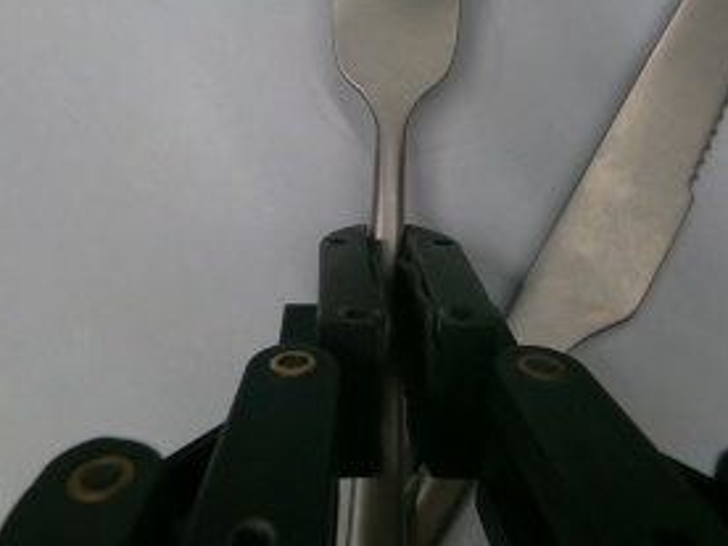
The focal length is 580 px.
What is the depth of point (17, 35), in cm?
12.1
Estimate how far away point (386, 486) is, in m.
0.085
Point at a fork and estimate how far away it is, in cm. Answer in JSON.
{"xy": [394, 6], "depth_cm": 8.9}
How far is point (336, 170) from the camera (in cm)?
11.4
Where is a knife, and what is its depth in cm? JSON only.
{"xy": [592, 273], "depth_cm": 10.7}
